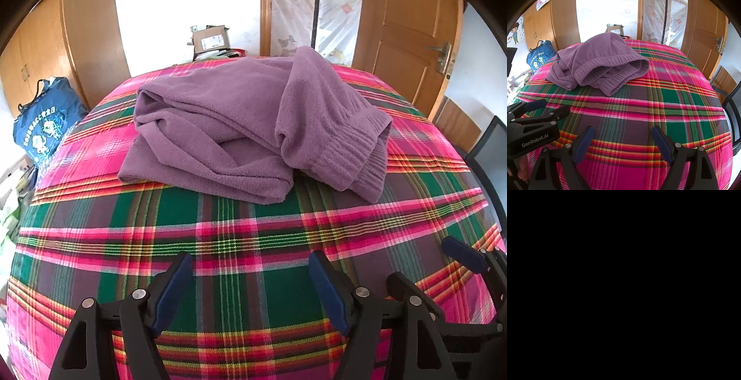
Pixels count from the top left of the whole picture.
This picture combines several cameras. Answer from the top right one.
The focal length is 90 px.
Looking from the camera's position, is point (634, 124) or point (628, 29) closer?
point (634, 124)

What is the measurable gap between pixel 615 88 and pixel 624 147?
4.09 inches

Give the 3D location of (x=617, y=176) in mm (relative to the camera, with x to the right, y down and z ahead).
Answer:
(-7, 91, 82)

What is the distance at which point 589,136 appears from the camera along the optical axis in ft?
0.319

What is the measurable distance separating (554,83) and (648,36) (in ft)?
5.375

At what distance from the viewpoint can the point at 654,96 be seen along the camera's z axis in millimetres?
163

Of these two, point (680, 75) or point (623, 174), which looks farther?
point (680, 75)

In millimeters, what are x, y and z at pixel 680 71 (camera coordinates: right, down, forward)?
(183, -98, 231)

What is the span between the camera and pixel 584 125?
12.7cm

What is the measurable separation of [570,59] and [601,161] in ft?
0.600

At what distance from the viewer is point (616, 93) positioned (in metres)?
0.166

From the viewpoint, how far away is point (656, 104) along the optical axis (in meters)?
0.150

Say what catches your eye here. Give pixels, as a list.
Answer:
- black mesh chair [732,105]
- wooden door [704,36]

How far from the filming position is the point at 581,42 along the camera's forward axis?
1202 mm

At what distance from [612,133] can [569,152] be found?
0.221ft

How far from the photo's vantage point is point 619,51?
16.5 cm

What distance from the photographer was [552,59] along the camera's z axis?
34.1cm

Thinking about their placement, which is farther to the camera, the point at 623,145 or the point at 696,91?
the point at 696,91
